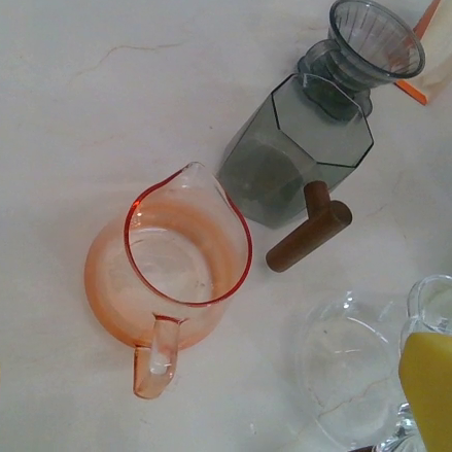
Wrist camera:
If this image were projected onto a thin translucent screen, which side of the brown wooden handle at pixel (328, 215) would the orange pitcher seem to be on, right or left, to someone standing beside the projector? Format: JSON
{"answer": "left"}

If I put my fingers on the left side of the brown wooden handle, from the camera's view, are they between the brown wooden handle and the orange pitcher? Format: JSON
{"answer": "yes"}

